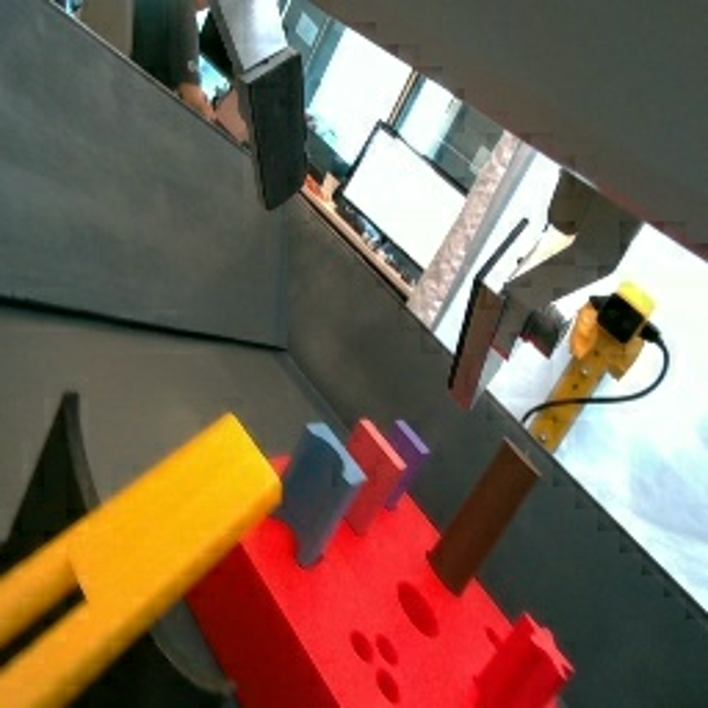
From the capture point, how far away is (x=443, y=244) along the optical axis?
63.4cm

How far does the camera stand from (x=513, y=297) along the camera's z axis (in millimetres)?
94

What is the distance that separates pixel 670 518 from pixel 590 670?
0.191 metres

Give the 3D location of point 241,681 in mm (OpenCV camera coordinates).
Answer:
(-55, 131, 229)

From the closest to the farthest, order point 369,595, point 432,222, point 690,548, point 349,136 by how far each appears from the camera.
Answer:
point 369,595
point 690,548
point 432,222
point 349,136

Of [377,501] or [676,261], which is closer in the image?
[377,501]

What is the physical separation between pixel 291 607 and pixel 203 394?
230 mm

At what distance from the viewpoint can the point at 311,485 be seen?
0.265 metres

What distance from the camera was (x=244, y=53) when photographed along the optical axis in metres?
0.136

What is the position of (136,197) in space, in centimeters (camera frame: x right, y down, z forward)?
(-20.9, -11.7, 42.8)

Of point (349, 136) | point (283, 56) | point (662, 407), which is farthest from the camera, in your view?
point (349, 136)

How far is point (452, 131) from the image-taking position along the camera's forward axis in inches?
148.47

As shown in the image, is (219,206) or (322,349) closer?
(219,206)

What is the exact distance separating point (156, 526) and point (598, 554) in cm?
48.2

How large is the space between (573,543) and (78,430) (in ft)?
1.623

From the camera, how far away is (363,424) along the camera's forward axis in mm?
318

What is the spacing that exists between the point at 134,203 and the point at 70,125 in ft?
0.231

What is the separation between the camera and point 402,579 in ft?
1.029

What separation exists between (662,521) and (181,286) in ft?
2.023

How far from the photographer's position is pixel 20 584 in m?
0.146

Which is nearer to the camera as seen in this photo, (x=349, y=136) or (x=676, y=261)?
(x=676, y=261)

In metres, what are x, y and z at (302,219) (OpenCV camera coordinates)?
(-0.066, -0.156, 0.668)

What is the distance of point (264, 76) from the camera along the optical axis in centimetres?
13.9
